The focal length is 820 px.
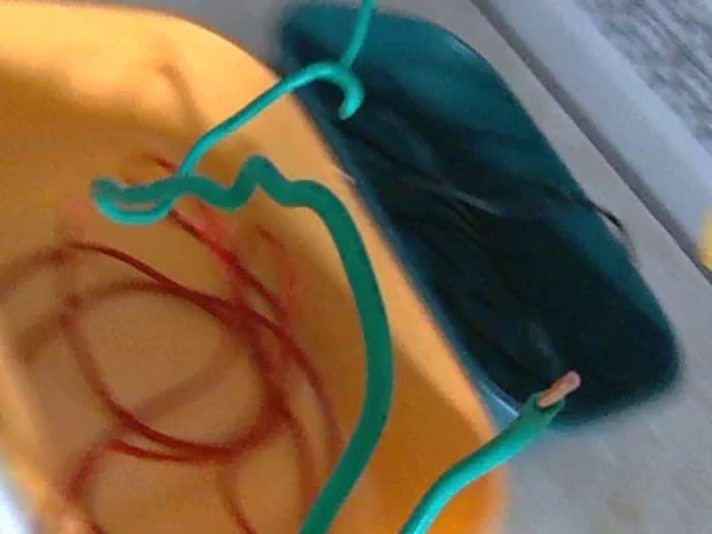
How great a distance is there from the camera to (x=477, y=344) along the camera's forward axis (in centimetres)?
42.1

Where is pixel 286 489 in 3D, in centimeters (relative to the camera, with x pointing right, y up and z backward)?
(-2.6, -8.5, -30.3)

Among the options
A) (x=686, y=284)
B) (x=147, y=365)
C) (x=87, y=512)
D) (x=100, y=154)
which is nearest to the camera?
(x=87, y=512)

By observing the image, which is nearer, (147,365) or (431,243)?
(147,365)

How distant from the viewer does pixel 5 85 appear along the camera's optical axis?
1.026ft

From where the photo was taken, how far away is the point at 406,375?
0.310 m

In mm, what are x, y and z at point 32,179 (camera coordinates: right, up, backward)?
(-132, 36, -324)

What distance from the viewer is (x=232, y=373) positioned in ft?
1.059

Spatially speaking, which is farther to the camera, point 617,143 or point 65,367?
point 617,143

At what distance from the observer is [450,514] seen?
0.273m

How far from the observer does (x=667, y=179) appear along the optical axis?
2.353 feet

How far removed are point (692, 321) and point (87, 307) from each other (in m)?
0.436

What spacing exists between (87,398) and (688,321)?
0.439m

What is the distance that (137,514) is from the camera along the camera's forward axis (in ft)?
0.862

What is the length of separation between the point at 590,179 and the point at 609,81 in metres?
0.144

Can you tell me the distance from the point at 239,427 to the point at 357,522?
59 millimetres

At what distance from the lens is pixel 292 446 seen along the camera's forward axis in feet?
1.040

